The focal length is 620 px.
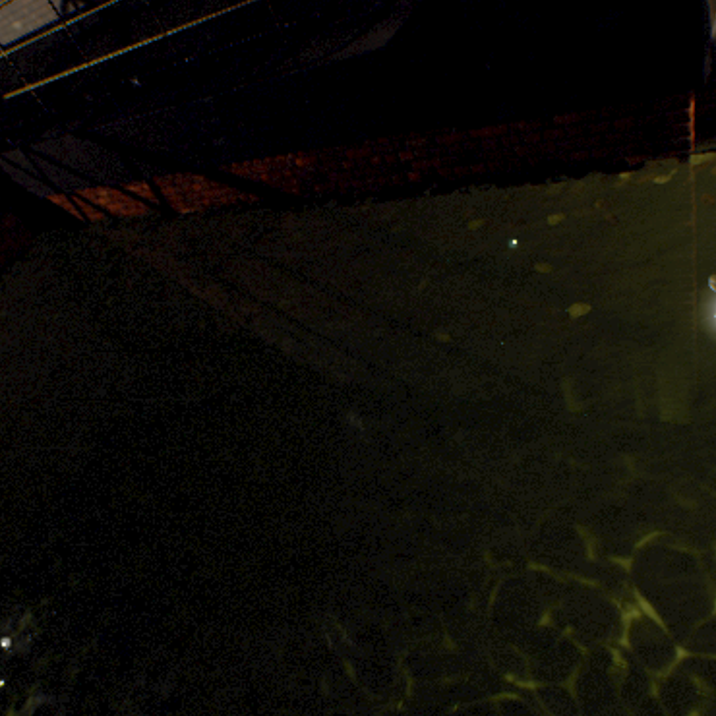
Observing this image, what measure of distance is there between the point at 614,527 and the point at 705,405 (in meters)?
1.56

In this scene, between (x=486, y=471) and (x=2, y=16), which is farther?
(x=2, y=16)

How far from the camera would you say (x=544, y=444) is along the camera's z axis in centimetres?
737

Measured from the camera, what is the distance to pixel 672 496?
21.2 feet

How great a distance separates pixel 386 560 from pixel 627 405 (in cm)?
341

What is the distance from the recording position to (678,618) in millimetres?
5892

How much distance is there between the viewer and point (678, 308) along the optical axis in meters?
5.59

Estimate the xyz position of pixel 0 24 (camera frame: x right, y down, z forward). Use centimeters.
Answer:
(-562, -512, 1046)

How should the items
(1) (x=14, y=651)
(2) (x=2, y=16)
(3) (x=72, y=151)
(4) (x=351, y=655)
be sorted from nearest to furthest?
(4) (x=351, y=655) → (3) (x=72, y=151) → (1) (x=14, y=651) → (2) (x=2, y=16)

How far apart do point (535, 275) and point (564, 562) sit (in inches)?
124

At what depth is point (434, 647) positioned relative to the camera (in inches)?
266

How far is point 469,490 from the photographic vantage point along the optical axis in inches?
301

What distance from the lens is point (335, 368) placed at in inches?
353

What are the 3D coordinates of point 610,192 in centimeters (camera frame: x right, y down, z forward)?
(196, -123, 513)

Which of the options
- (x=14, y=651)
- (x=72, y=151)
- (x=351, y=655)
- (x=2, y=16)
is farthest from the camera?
(x=2, y=16)

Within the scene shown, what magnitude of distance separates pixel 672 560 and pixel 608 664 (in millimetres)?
1251

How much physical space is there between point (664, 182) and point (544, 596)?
4.31m

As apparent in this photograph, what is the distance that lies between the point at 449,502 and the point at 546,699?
2523 millimetres

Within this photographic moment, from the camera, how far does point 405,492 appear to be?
8096mm

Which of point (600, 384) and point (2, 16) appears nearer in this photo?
point (600, 384)

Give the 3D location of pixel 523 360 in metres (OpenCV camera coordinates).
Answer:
(1.83, 0.09, 7.00)

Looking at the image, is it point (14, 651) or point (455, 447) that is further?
point (14, 651)

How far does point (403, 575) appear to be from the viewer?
744 cm
